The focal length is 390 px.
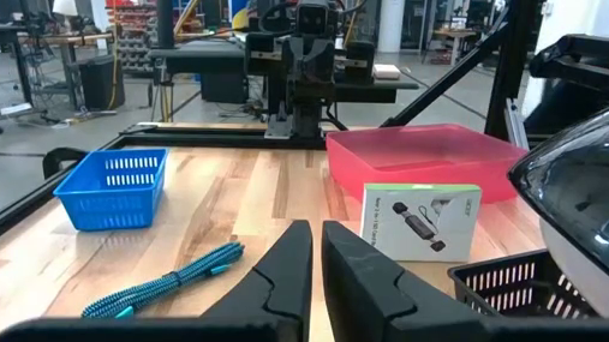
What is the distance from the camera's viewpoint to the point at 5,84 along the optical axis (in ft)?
12.335

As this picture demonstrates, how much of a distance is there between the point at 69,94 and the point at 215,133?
3.478m

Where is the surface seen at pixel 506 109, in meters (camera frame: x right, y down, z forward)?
(0.365, -0.111, 0.725)

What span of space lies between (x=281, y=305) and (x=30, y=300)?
0.466 metres

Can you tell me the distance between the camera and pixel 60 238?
1.688 feet

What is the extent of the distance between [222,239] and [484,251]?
33.7 cm

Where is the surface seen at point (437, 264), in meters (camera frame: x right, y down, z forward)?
(0.157, 0.111, 0.469)

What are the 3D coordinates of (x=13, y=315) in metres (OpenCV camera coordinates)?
(-0.301, 0.149, 0.382)

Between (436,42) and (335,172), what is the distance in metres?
3.876

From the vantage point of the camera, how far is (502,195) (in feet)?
2.048

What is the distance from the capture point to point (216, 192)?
0.653 m

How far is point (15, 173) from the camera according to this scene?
2.297 metres

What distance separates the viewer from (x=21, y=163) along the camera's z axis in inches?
95.17

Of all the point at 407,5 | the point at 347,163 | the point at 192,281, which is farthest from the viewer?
the point at 407,5

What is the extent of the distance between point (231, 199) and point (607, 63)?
0.756 metres

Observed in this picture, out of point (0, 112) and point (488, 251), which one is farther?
point (0, 112)

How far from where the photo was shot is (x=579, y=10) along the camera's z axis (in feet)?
9.314

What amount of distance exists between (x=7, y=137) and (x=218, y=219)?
3.110m

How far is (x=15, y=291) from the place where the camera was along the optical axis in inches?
16.32

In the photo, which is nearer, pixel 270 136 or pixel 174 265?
pixel 174 265

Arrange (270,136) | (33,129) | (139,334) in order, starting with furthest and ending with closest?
(33,129) > (270,136) > (139,334)

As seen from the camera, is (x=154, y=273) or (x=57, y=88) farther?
(x=57, y=88)

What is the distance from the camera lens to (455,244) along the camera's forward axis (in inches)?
18.31
